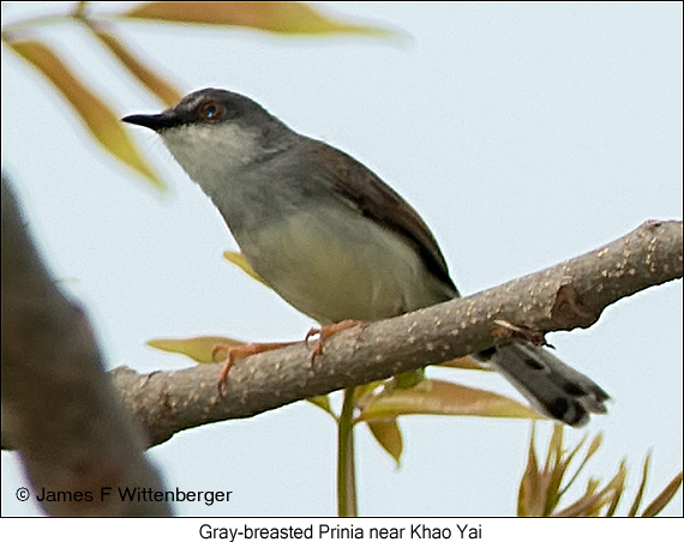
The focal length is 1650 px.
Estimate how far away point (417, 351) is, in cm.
37.3
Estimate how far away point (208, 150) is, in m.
0.544
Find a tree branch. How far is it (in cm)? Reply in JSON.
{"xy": [409, 336], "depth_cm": 37.4}
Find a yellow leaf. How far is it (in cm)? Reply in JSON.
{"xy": [444, 402], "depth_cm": 36.5}
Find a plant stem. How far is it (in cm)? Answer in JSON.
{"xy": [346, 458], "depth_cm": 33.2}
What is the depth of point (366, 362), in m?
0.381
